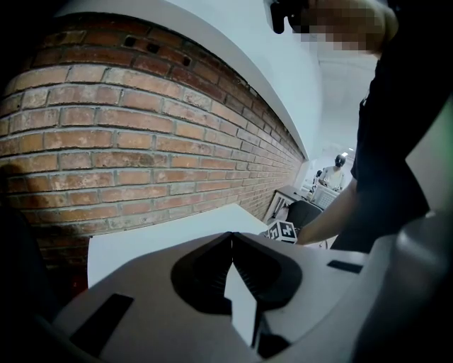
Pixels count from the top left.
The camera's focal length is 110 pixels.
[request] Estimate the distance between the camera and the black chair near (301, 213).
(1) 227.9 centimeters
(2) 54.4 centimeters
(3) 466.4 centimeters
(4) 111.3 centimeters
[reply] (4) 111.3 centimeters
